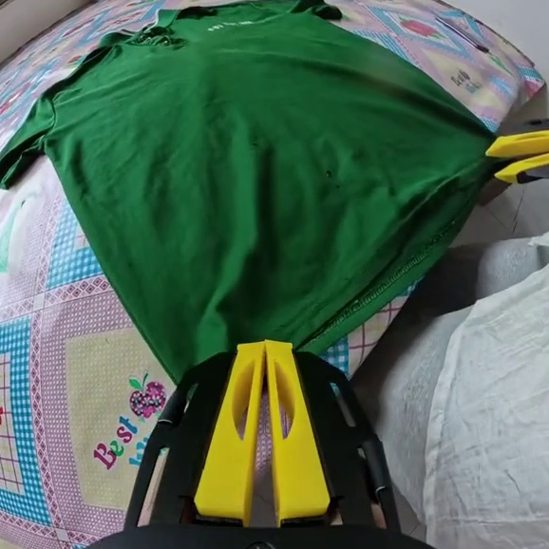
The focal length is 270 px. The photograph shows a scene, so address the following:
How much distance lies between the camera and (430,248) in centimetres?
24.9

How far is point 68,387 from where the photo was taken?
0.643ft

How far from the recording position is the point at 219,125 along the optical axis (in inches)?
11.26

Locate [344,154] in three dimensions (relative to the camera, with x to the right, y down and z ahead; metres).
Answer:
(0.073, -0.133, 0.278)

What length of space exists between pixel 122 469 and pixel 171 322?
149mm

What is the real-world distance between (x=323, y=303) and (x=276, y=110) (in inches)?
9.23

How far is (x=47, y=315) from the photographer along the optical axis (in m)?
0.220

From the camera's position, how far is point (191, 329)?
21.1cm

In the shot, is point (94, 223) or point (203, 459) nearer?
point (203, 459)

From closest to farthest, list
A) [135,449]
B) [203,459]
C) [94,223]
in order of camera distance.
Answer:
[203,459] → [135,449] → [94,223]

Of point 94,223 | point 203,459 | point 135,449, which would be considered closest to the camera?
point 203,459

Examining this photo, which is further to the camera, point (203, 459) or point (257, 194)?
point (257, 194)

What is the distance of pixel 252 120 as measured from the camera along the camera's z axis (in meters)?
0.289

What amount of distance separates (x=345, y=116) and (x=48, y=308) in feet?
1.293

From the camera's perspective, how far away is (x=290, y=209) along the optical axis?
24.9 cm

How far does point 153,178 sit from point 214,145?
0.071 m

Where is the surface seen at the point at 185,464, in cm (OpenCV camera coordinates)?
(-2.5, 5.1, 5.7)

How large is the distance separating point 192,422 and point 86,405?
20.4 cm

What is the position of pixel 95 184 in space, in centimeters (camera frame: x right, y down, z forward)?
(-19.9, -11.5, 26.6)

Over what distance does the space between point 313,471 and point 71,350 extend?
0.258 metres

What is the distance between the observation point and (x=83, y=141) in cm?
29.5

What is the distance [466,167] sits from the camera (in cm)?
28.9
